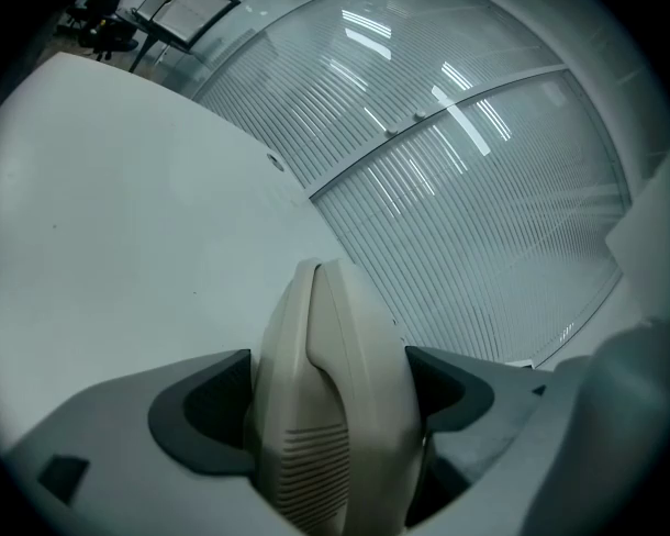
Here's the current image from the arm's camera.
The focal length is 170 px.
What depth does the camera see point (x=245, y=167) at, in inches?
approx. 10.0 in

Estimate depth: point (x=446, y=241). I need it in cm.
approx. 45.9 cm

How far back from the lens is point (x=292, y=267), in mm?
approx. 227 mm

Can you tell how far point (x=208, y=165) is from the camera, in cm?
approx. 16.7 cm

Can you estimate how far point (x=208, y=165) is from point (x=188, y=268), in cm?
approx. 16.5 cm

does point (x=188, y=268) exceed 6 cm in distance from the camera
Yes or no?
yes

